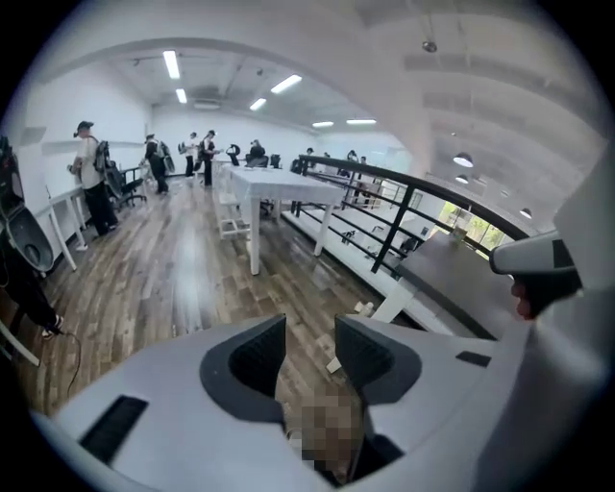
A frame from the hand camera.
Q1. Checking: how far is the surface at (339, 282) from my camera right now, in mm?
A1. The depth is 1357 mm.

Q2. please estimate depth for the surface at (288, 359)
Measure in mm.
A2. Somewhere near 706 mm.

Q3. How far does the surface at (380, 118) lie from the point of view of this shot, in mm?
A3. I'd say 2525 mm.

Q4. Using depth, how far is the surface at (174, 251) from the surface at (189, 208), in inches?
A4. roughly 55.0 in

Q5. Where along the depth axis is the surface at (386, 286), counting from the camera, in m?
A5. It's roughly 1.284 m from the lens.

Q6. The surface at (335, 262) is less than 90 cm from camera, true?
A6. no

